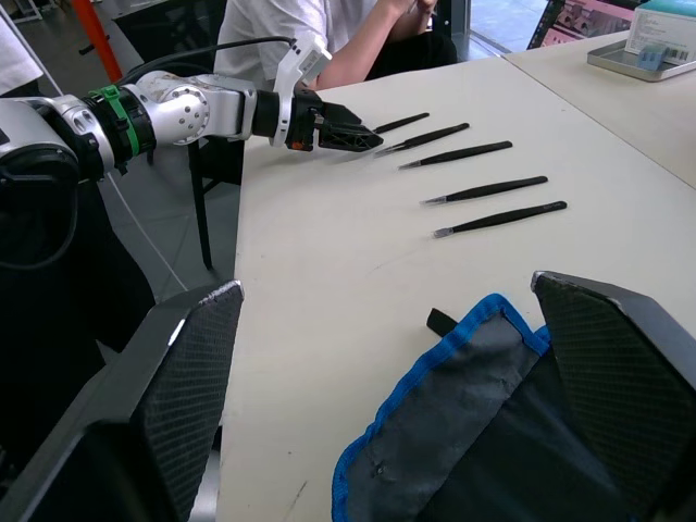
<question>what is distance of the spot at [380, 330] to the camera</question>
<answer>281 mm</answer>
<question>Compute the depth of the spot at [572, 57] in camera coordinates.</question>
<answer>612 mm</answer>
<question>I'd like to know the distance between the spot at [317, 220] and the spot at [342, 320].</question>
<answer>126 mm</answer>
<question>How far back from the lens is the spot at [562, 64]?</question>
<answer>595 mm</answer>
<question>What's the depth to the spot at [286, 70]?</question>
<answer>440 mm</answer>
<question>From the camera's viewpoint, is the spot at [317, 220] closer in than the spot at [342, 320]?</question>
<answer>no</answer>
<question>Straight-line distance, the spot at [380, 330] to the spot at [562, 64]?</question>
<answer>531 mm</answer>
